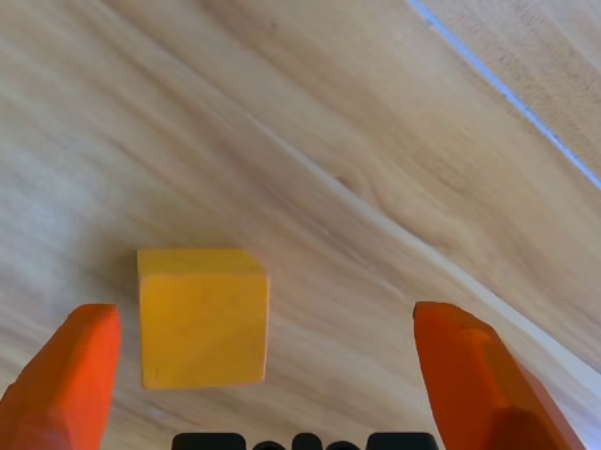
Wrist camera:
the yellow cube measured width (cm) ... 4
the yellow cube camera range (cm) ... 16
